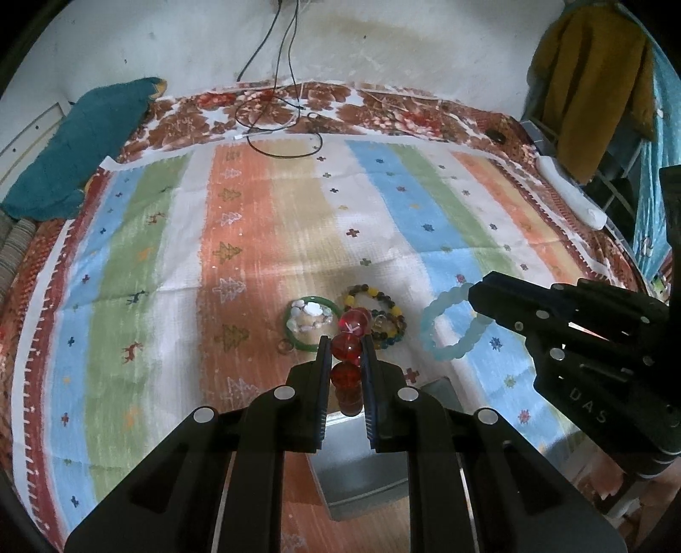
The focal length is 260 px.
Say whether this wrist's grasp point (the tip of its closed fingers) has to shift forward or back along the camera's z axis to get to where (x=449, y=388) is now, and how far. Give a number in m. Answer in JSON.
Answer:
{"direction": "forward", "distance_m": 0.086}

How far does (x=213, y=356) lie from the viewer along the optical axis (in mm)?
254

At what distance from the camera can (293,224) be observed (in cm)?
39.6

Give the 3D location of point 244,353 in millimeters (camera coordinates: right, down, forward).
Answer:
(-110, 80, 265)

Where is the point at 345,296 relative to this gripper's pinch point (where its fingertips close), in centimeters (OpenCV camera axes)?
(0.1, -1.4, 20.6)

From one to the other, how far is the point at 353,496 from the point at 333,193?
458 millimetres

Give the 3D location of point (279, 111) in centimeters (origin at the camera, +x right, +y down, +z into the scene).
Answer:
(-19.4, -50.2, 64.2)

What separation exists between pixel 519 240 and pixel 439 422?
0.581 meters

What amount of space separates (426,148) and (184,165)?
0.645 metres

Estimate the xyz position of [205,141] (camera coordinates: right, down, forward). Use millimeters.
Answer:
(-354, -355, 527)

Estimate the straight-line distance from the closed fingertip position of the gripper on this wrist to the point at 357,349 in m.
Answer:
0.019

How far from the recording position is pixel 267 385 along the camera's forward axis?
248 millimetres

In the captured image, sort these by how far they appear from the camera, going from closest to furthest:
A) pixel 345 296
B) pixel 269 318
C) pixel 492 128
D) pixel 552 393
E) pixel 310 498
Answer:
pixel 552 393
pixel 310 498
pixel 269 318
pixel 345 296
pixel 492 128

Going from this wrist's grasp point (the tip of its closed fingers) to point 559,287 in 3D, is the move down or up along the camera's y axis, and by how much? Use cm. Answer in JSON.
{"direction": "up", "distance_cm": 3.1}

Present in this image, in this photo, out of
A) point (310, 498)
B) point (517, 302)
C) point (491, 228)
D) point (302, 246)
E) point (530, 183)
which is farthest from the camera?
point (530, 183)

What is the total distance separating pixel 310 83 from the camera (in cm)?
71.8

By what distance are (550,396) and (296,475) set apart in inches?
8.99

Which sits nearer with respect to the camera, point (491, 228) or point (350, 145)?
point (491, 228)

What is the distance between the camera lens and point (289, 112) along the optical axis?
64.8 cm

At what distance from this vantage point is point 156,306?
0.895 ft

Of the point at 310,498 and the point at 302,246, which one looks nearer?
the point at 310,498

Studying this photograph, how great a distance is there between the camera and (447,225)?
1.513ft

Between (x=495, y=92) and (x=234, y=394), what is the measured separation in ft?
4.738

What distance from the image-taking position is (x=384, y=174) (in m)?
0.532

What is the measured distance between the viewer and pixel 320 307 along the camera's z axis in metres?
0.322

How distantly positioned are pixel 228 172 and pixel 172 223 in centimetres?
16.4

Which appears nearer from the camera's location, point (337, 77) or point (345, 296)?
point (345, 296)
